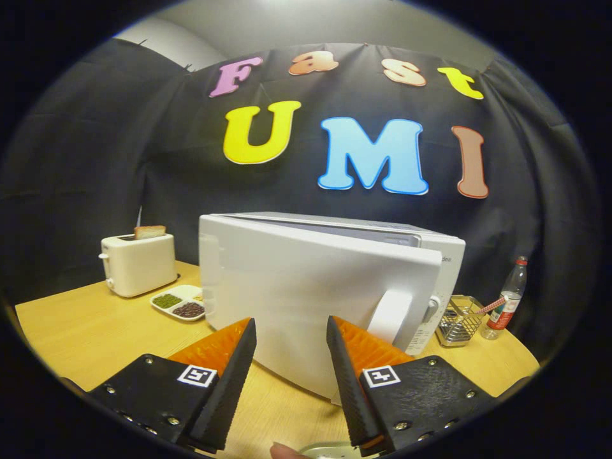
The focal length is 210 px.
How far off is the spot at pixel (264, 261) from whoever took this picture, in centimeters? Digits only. 20.0
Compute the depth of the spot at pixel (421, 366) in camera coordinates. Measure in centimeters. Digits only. 6.1
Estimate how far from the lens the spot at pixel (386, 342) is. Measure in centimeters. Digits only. 9.6
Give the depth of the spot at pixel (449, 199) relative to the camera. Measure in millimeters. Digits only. 548
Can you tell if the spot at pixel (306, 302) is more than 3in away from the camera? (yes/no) Yes.
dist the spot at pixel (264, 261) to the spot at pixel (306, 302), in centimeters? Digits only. 6.2
